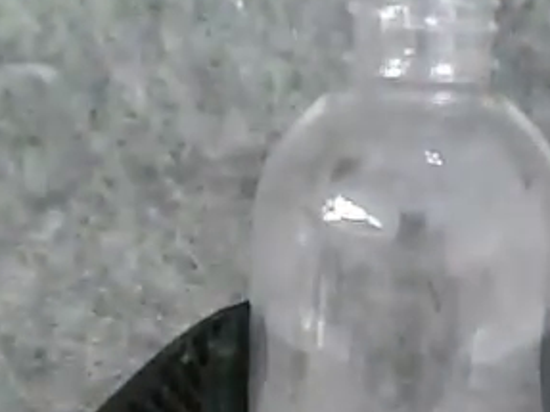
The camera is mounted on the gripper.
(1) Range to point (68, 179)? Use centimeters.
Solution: Around 13.6 cm
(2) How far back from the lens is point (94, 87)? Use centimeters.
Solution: Around 13.2 cm
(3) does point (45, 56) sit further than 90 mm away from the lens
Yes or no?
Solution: Yes
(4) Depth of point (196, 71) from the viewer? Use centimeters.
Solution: Around 13.1 cm
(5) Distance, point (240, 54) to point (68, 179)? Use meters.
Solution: Around 0.032 m
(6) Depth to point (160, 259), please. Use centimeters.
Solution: Around 13.9 cm
